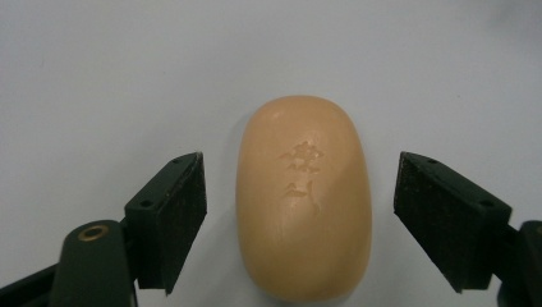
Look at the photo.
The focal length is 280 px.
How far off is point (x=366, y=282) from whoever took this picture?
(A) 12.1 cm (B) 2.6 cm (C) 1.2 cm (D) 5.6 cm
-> (A) 12.1 cm
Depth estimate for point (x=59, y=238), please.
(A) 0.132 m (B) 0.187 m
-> (A) 0.132 m
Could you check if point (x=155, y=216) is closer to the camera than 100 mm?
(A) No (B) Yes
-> (B) Yes
